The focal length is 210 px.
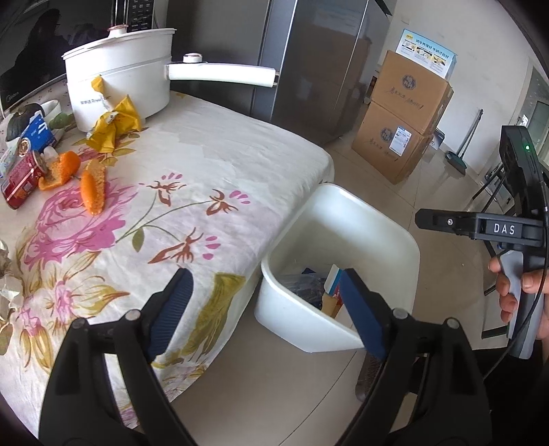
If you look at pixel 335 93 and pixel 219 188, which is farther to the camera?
pixel 335 93

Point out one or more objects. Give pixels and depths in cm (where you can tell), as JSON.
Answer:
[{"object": "white plastic bin", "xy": [343, 209], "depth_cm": 36.3}, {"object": "white pot", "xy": [120, 69], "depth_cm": 20.4}, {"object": "yellow wrapper", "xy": [116, 126], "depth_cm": 25.5}, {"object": "blue carton", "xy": [37, 132]}, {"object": "red can", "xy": [20, 178]}, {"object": "floral tablecloth", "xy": [205, 164], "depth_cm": 25.6}]

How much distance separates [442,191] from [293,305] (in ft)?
4.776

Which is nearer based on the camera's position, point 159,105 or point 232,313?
point 232,313

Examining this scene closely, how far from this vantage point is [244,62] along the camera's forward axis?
0.431m

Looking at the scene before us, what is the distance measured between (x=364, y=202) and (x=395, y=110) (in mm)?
751

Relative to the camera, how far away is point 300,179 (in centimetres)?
26.5

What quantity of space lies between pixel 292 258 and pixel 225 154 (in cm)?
29.8

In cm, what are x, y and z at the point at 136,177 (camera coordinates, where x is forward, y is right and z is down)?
(22.4, -16.0, -4.8)

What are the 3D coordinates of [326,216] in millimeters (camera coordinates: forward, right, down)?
(390, 116, 2)

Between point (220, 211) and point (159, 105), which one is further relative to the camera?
point (159, 105)

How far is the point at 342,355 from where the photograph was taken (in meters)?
0.394

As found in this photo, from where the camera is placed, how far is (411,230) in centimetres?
72.0

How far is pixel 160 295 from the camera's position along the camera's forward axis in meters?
0.082

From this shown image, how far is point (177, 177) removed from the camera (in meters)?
0.234

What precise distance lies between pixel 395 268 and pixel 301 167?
25.7 centimetres

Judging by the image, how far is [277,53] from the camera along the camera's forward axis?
36.7 cm

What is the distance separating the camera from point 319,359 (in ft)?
1.260
